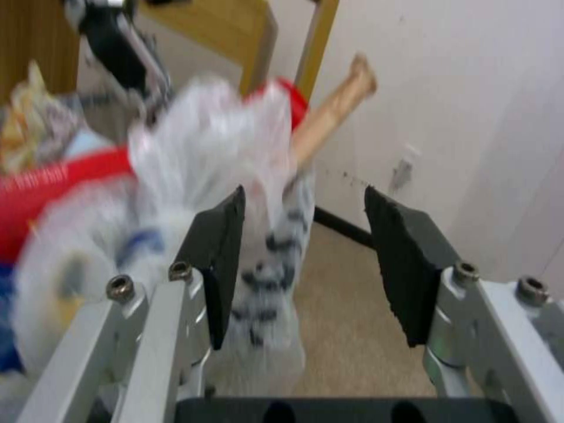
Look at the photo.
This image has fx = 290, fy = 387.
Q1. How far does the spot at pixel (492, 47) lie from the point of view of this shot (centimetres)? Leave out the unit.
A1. 106.0

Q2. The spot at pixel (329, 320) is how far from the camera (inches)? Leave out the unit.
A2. 31.6

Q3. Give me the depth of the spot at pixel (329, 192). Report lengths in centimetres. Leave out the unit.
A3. 124.8

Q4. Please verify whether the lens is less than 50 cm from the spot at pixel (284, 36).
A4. no

